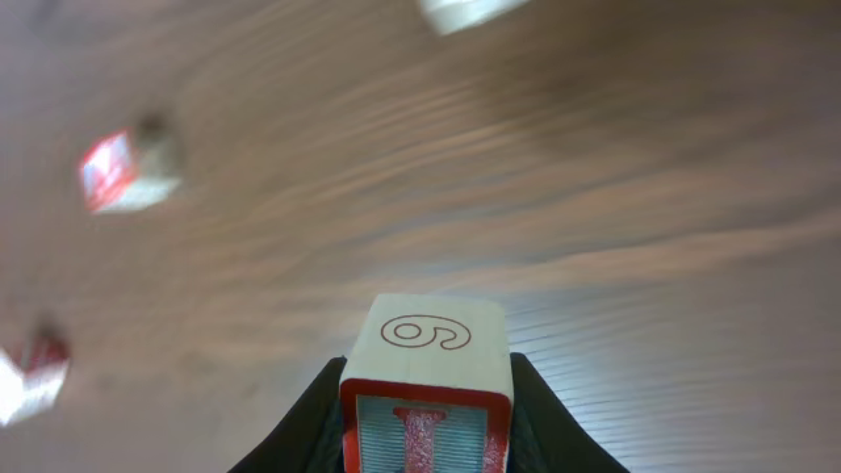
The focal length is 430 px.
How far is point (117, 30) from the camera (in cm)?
25.6
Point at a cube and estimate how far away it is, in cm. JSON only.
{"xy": [129, 170], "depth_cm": 22.4}
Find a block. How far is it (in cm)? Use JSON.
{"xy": [427, 385], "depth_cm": 6.9}
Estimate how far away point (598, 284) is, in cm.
19.0
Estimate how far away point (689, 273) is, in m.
0.179
